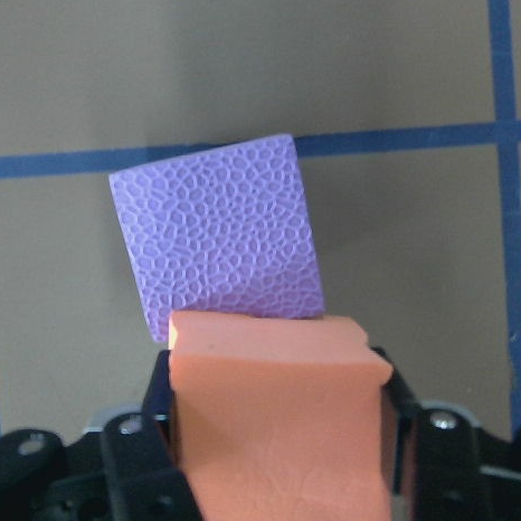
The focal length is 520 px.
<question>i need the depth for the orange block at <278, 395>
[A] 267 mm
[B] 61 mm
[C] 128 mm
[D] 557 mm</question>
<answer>C</answer>
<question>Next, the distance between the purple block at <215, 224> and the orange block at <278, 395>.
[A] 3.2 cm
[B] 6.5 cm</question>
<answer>B</answer>
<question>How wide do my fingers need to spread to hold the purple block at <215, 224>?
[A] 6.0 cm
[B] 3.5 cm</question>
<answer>A</answer>
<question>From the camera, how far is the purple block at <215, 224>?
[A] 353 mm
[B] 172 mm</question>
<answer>B</answer>
